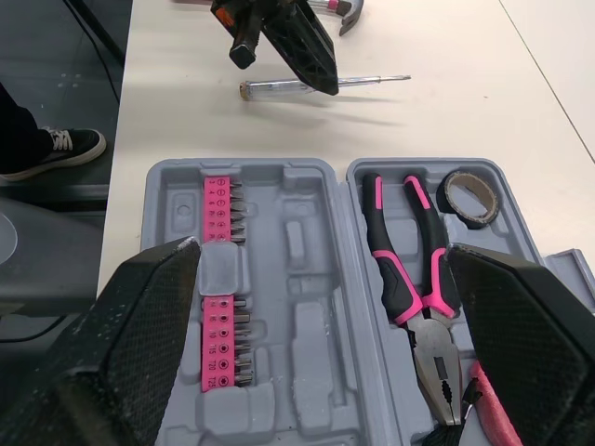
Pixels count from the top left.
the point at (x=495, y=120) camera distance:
12.2 inches
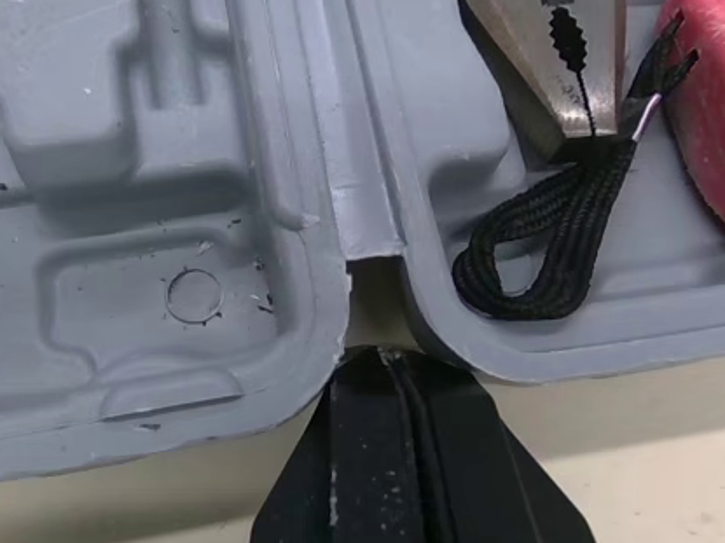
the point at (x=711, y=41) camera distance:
4.1 inches
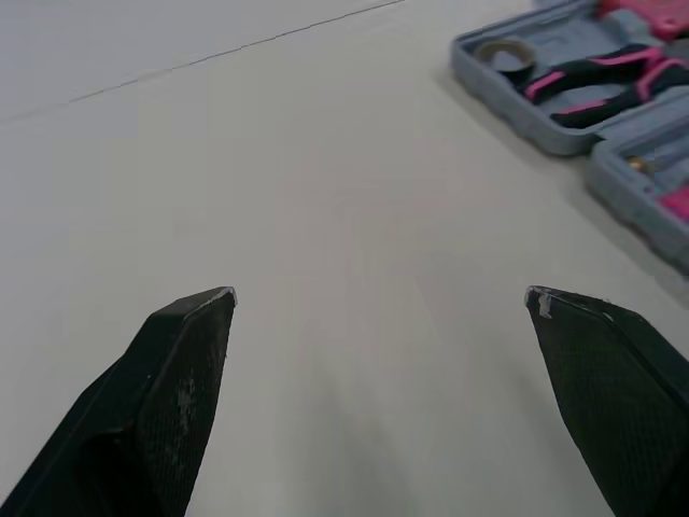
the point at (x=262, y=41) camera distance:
12.9 inches
